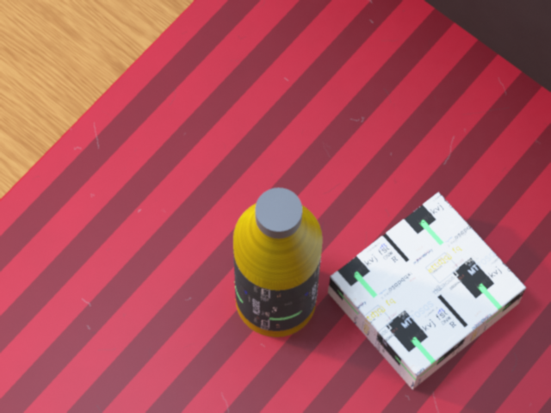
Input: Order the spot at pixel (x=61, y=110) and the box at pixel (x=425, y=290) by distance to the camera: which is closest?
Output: the box at pixel (x=425, y=290)
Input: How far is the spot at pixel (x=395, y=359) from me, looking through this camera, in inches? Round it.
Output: roughly 47in
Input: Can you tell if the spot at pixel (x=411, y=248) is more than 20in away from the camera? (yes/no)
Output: yes
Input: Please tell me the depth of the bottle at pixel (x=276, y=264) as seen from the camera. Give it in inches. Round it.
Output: roughly 43in
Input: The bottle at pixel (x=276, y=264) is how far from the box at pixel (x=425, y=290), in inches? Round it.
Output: roughly 6in
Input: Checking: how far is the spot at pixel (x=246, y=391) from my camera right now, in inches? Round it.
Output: roughly 47in
